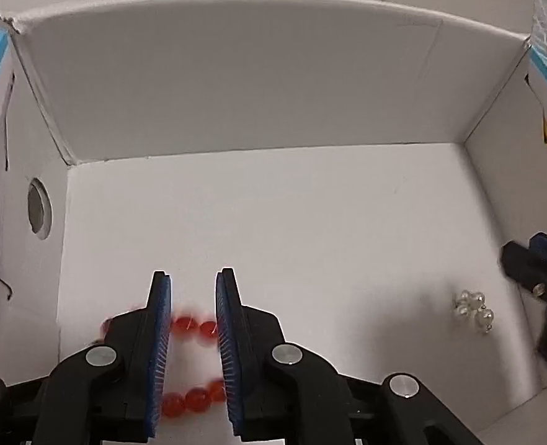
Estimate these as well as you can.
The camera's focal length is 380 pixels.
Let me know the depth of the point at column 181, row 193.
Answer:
About 241 mm.
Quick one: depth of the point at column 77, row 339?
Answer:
About 188 mm.
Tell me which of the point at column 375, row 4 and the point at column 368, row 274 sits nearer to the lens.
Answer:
The point at column 375, row 4.
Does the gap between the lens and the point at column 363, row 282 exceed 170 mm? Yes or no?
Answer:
Yes.
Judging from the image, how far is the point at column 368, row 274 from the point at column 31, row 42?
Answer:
About 236 mm.
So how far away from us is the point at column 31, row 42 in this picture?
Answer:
About 142 mm.
